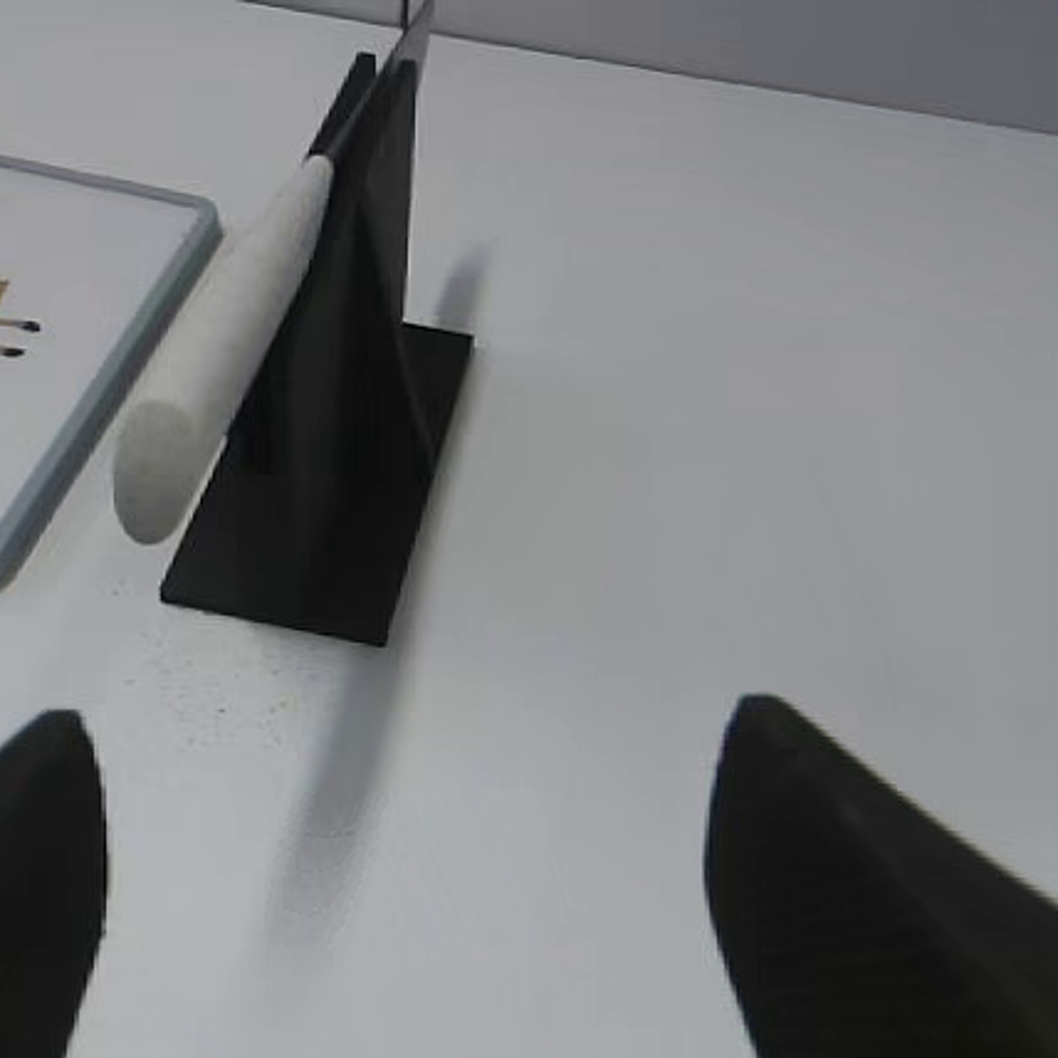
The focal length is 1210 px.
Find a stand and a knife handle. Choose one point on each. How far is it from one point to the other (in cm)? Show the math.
Stand: at (337, 473), depth ≈ 41.7 cm
Knife handle: at (228, 347), depth ≈ 28.0 cm
Offset in the image plane ≈ 2.5 cm
Depth offset = 41.7 - 28.0 = 13.7 cm
Distance = √(offset in the image plane² + depth offset²) = √(2.5² + 13.7²) = 13.9 cm
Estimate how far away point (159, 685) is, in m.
0.39
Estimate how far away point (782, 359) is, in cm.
50.9
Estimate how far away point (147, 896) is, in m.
0.35
